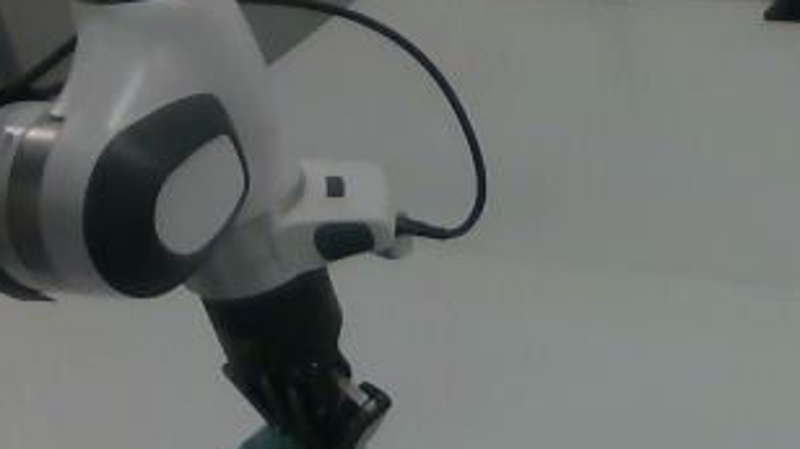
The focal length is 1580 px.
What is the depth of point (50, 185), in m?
0.743
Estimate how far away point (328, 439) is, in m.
0.981
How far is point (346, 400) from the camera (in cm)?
94.3
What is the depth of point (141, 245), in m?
0.753
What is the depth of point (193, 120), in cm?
77.6
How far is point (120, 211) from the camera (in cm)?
74.2
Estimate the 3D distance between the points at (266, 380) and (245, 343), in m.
0.055
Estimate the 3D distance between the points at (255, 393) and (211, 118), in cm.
25.4
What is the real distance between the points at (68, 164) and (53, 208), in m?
0.022
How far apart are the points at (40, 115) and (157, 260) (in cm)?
9.4
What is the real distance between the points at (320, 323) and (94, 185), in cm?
20.5
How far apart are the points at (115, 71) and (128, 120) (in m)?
0.028
